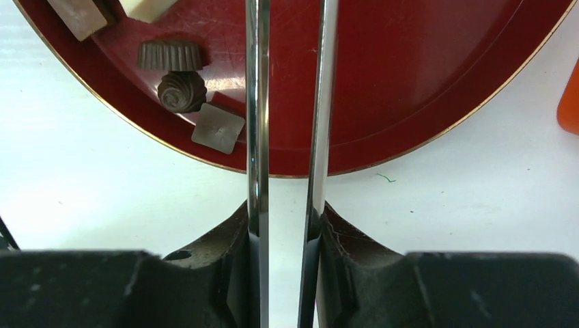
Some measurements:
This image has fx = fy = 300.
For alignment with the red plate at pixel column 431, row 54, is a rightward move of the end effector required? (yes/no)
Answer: Yes
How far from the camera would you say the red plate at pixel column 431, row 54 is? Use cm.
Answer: Maybe 18.5 centimetres.
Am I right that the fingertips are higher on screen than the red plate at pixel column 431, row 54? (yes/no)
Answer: No.
